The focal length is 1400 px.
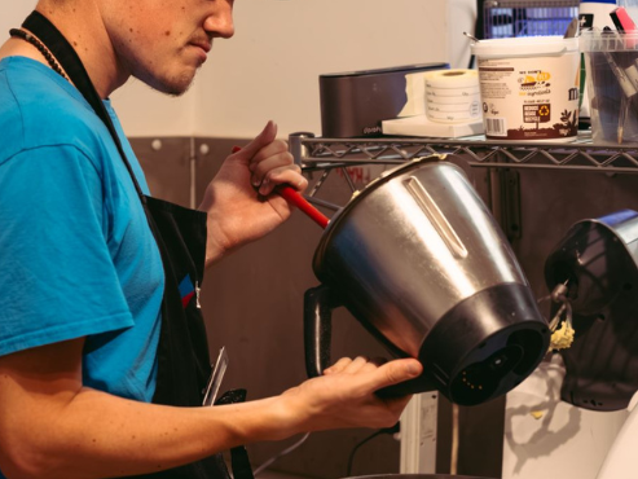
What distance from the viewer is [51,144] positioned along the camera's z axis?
114 centimetres

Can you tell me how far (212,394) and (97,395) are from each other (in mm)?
203

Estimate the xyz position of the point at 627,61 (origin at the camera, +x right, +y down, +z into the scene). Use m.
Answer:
(0.36, -0.21, 1.69)

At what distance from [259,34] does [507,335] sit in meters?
1.45

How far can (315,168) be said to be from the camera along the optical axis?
2089 millimetres

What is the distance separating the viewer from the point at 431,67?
2.03 metres

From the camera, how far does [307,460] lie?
254 centimetres

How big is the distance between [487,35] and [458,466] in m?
0.71

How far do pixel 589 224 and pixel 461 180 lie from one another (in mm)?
625

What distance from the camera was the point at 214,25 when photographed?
52.4 inches

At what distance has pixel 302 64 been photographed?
2504mm

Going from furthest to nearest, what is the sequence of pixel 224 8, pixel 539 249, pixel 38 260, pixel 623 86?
pixel 539 249, pixel 623 86, pixel 224 8, pixel 38 260

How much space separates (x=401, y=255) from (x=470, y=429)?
111 centimetres

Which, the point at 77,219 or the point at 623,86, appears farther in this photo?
the point at 623,86

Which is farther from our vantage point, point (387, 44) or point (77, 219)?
point (387, 44)

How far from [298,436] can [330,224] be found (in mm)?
1363

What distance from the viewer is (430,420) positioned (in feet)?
6.58

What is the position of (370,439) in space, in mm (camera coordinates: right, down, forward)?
(87, 338, 2376)

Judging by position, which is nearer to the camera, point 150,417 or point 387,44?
point 150,417

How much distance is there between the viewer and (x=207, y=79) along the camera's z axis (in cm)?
268

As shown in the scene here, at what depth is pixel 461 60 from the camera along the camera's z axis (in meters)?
2.28

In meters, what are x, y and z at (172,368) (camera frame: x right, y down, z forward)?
(-0.14, 0.12, 1.29)

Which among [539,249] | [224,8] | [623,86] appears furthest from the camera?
[539,249]
